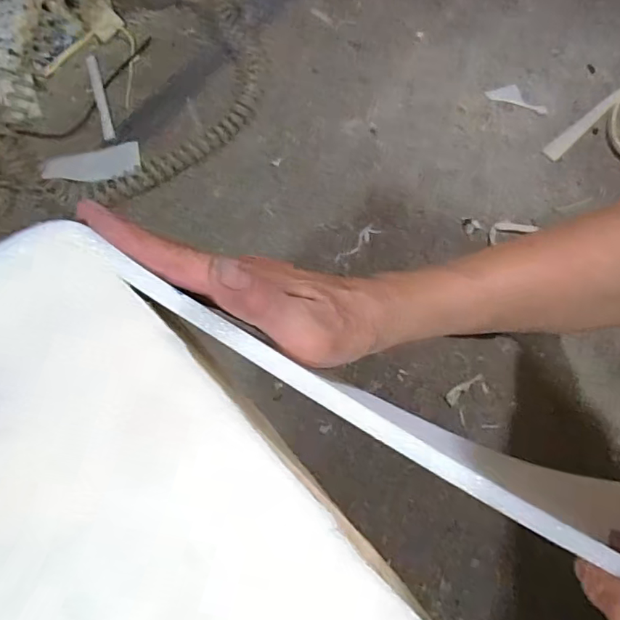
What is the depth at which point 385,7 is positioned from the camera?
1182 millimetres

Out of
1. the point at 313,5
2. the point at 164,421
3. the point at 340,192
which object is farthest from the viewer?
the point at 313,5

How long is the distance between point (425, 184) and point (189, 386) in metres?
0.955

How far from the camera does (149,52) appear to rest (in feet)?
3.912

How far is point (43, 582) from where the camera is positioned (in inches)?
9.09

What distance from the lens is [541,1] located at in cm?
115.4

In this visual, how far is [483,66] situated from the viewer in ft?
3.752

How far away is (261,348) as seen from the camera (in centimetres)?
24.6

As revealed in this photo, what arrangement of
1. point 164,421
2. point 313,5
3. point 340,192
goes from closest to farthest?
point 164,421
point 340,192
point 313,5

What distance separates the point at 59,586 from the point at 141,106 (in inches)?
42.86

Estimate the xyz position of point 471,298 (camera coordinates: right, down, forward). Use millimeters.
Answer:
(90, -7, 291)

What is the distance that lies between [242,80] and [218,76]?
2.07 inches

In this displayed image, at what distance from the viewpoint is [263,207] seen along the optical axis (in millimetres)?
1097

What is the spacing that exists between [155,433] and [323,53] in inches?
44.77

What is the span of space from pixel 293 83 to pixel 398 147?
0.904 ft

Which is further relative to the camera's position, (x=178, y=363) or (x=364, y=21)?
(x=364, y=21)

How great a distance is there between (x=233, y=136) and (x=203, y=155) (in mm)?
77

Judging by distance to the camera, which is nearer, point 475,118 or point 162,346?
point 162,346

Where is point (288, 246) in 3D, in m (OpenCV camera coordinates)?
(-0.044, -0.131, 1.079)

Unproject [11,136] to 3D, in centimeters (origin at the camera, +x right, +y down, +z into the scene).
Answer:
(-63.4, -36.9, 110.9)

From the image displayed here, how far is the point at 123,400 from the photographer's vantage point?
0.248 meters

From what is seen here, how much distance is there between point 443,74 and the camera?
1145 mm

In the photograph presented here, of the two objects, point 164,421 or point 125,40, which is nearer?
point 164,421
